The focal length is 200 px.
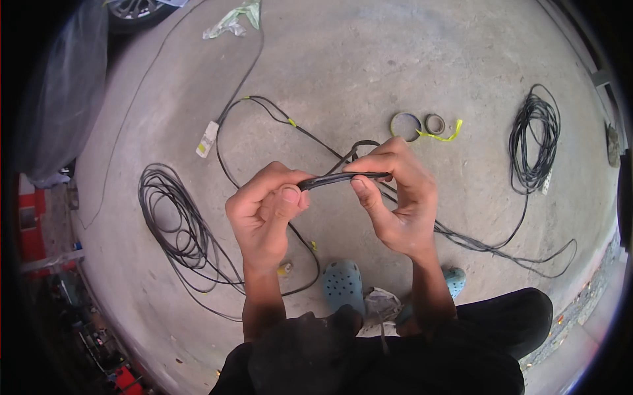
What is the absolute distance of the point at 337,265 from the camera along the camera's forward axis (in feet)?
1.701

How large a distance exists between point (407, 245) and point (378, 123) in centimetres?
37.4

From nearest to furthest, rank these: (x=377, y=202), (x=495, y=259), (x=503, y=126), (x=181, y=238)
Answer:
1. (x=377, y=202)
2. (x=503, y=126)
3. (x=495, y=259)
4. (x=181, y=238)

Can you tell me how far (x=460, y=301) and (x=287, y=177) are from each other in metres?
0.734

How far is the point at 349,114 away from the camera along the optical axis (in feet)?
1.577

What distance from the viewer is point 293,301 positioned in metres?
0.614

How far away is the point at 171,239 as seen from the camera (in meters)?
0.634

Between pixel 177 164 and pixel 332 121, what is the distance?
1.850ft

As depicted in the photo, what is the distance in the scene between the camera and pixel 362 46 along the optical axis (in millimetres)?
435

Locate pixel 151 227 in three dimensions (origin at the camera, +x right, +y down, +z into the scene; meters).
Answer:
(-0.744, 0.112, 0.651)

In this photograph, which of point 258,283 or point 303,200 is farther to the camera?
point 258,283

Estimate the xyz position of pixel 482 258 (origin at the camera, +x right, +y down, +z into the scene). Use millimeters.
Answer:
(521, 184, 490)

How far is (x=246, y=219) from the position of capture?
179 millimetres

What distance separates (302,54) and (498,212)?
0.751 metres

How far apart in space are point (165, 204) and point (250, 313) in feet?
1.963

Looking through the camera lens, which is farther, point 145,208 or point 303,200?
point 145,208

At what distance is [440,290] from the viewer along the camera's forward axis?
0.252m

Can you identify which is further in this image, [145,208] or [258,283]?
[145,208]

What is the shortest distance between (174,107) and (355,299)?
0.909 m

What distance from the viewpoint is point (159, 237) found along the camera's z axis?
0.658 metres

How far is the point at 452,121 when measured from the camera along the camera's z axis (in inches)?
16.91

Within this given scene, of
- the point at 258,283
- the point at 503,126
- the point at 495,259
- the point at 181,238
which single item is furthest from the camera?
the point at 181,238

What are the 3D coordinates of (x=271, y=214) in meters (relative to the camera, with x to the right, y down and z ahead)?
(-0.043, 0.012, 0.172)
